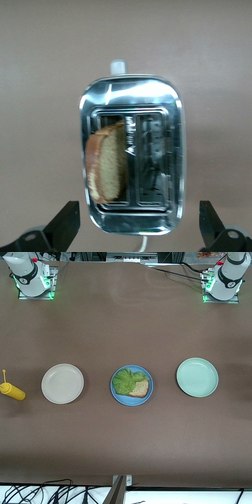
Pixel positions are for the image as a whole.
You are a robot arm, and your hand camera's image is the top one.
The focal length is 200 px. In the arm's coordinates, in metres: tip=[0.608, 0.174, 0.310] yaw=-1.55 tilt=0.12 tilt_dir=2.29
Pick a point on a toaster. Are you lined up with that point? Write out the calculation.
Toaster: pixel (131, 225)
Going straight down, the gripper lands at: (155, 153)
Gap right in the picture ≈ -0.038 m
Gap up in the picture ≈ -0.113 m
Picture right, in the arm's axes = (cos(yaw), sin(yaw)) = (cos(-1.55), sin(-1.55)) = (0.021, -1.000)
Picture up, in the arm's axes = (-sin(yaw), cos(yaw)) = (1.000, 0.021)
Move = gap right × picture right + gap up × picture up = -0.038 × (0.021, -1.000) + (-0.113) × (1.000, 0.021) = (-0.114, 0.036) m
New position = tip + move = (0.608, 0.174) + (-0.114, 0.036) = (0.494, 0.210) m
Distance to move = √((-0.114)² + 0.036²) = 0.120 m
Lined up (within 0.02 m)? 0.120 ≥ 0.02, so no
